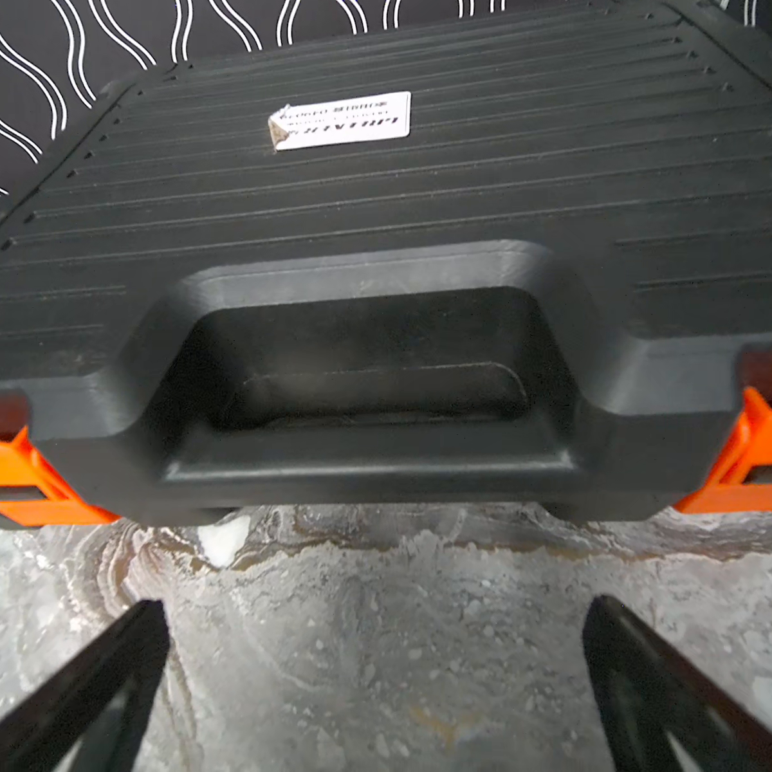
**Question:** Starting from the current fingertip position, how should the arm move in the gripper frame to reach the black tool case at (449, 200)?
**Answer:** right by 0.022 m / up by 0.073 m / forward by 0.091 m

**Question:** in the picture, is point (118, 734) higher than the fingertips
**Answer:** no

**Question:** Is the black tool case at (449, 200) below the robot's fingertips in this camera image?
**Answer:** no

